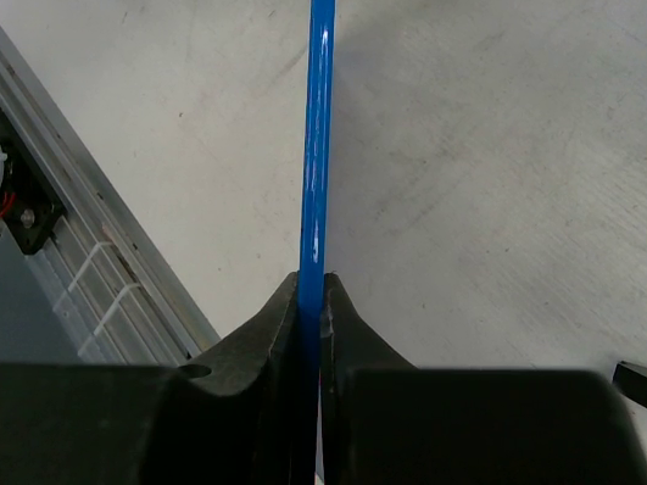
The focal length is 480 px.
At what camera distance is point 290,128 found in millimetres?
335

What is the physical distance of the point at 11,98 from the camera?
519mm

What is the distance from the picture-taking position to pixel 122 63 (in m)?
0.42

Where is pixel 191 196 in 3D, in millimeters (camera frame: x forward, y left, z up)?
(380, 104, 36)

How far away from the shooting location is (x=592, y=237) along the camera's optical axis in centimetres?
24.2

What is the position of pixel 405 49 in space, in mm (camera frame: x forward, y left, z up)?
(294, -51, 121)

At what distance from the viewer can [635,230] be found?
0.764 ft

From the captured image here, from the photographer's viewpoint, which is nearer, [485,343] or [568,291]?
[568,291]

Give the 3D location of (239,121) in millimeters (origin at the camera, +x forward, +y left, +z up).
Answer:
(358, 63, 91)

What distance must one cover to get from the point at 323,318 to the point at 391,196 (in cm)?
19.4

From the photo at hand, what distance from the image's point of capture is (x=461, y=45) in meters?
0.28

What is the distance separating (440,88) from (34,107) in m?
0.43

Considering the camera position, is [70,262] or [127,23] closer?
[127,23]

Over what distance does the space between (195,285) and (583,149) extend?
0.926 ft

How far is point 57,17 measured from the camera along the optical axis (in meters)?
0.47

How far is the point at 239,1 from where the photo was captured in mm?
359

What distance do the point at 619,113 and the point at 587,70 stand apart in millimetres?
29

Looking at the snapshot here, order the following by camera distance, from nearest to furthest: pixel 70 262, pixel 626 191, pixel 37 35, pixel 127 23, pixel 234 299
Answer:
pixel 626 191 → pixel 234 299 → pixel 127 23 → pixel 70 262 → pixel 37 35

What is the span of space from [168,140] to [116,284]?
138 millimetres

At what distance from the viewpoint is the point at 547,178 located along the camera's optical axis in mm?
253

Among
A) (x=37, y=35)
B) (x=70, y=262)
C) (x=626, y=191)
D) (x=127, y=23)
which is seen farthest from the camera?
(x=37, y=35)

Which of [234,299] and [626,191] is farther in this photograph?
[234,299]
